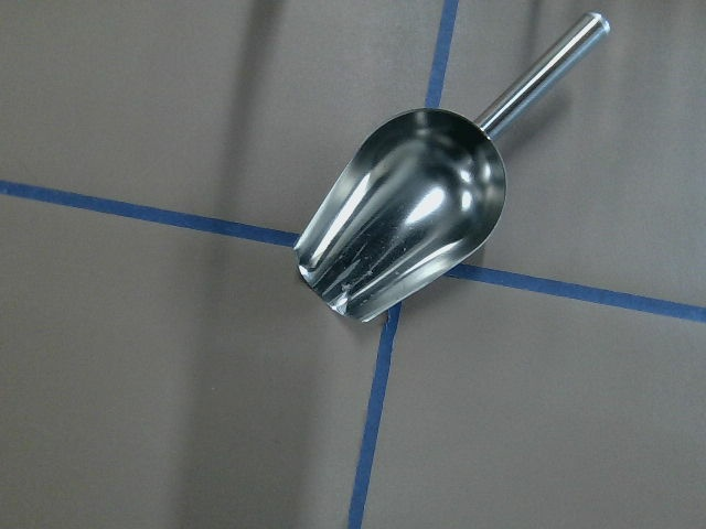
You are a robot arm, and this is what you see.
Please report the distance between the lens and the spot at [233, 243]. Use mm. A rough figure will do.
~357 mm

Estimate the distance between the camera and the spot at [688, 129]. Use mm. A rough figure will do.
~347 mm

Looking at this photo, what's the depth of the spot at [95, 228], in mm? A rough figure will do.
~361 mm

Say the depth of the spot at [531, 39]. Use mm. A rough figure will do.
~354 mm

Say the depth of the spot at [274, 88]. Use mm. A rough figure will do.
~360 mm

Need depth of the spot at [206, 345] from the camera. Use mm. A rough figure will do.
~354 mm

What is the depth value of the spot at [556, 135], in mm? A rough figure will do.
~351 mm

